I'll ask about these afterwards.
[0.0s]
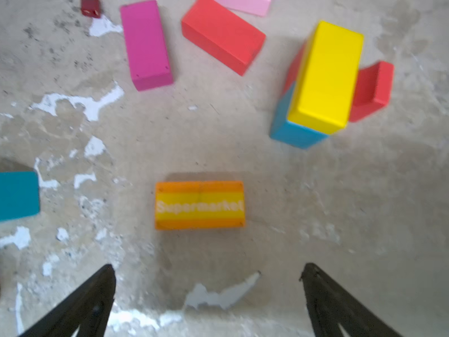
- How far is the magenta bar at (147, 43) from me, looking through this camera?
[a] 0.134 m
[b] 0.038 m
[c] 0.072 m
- a
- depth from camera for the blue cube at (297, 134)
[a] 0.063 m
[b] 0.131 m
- b
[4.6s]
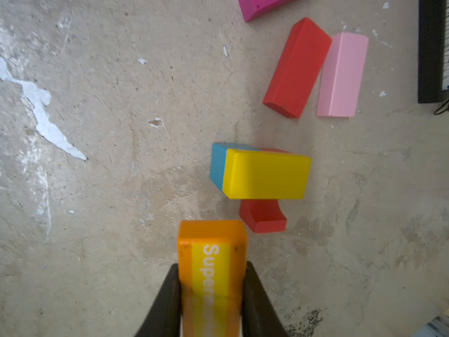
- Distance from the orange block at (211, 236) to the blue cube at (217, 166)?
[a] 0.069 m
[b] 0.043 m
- a
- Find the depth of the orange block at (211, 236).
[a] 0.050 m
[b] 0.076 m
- b
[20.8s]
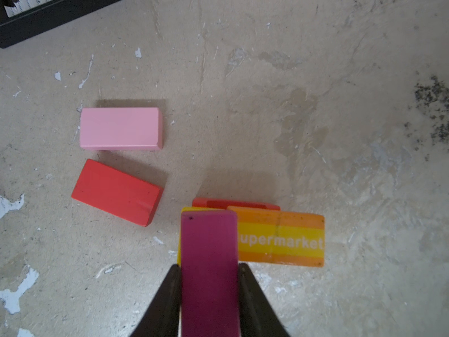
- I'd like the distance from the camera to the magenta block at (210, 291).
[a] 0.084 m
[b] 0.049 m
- a
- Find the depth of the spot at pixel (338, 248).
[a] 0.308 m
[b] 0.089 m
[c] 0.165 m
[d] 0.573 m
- c
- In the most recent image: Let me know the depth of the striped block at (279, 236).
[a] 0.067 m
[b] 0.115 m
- b
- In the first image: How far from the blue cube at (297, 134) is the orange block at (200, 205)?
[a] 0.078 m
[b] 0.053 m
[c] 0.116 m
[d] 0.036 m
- a
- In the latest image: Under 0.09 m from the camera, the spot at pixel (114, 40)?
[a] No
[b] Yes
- a
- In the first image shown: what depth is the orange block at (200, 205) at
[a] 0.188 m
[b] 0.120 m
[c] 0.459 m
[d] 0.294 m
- b
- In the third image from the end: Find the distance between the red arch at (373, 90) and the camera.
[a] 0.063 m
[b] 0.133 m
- b
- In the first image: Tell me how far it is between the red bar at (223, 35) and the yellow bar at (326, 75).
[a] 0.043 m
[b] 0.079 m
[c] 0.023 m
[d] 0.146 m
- b
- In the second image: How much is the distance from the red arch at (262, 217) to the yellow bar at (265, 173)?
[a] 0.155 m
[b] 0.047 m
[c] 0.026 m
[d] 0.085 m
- b
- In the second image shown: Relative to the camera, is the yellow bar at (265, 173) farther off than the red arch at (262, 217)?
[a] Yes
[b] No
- b
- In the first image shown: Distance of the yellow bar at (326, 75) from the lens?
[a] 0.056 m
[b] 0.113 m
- b
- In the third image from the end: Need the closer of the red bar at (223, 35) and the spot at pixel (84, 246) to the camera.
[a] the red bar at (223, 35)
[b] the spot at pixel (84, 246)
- b
